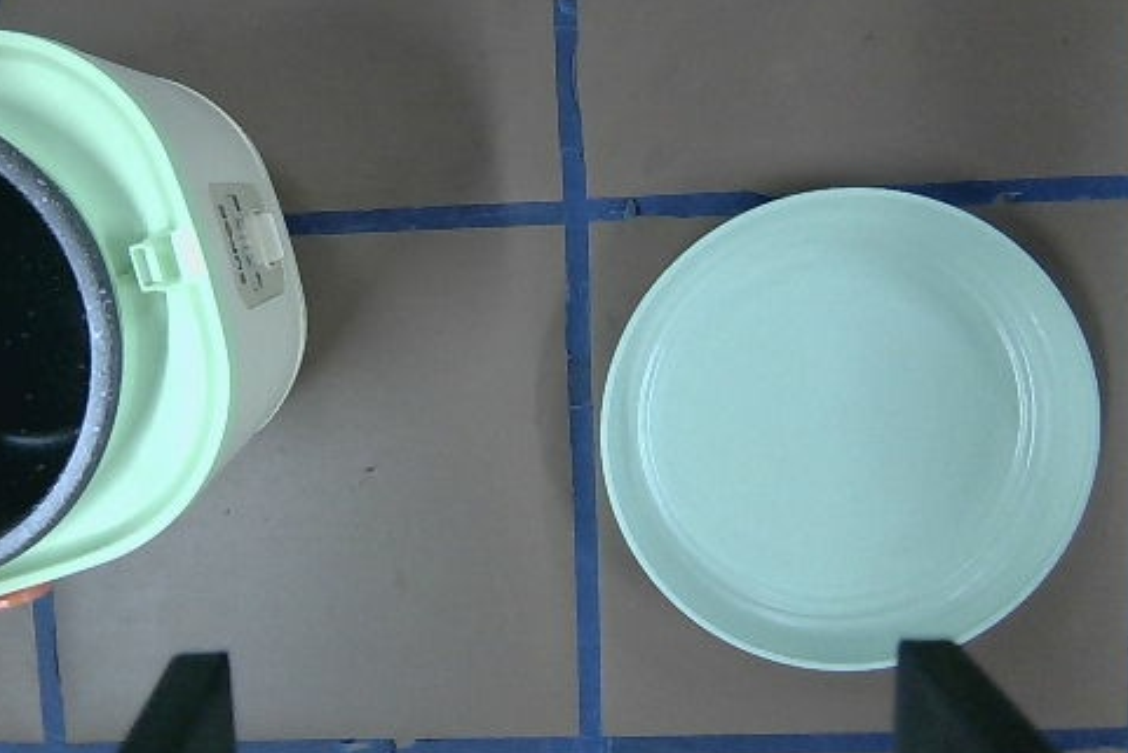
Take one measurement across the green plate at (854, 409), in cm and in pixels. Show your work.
Physical size ≈ 20.4 cm
Edges: (615, 507), (1086, 346)
Apparent size = sqrt((1086 - 615)^2 + (507 - 346)^2) = 498 px
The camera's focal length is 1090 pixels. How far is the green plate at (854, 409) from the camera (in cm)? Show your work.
Distance = focal length * physical size / apparent size = 1090 * 20.4 / 498 = 44.7 cm
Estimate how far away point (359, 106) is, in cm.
47.1
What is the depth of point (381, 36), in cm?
46.8
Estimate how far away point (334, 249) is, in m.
0.478
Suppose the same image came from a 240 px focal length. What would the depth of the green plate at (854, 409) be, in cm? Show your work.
Distance = focal length * physical size / apparent size = 240 * 20.4 / 498 = 9.8 cm
